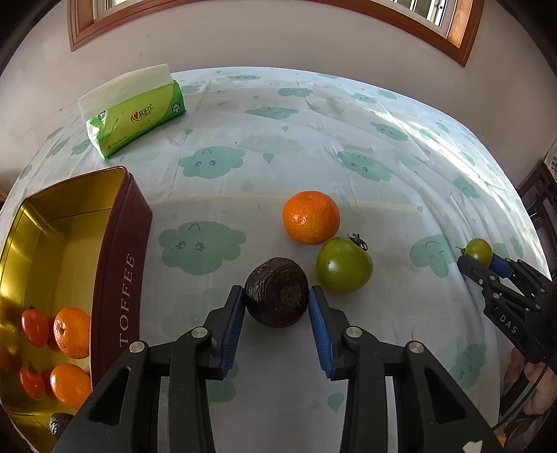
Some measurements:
A string stretched from point <342, 292> to point <213, 289> would measure 84 millimeters.
Comparing how far point <400, 97> and point <213, 289> are from the camera, the nearer is point <213, 289>.
Looking at point <228, 239> and point <325, 300>, the camera sits closer to point <325, 300>.
The distance from the camera to point <298, 401> is 103 millimeters.
The distance of point <298, 401> from point <325, 300> is about 70 millimeters.
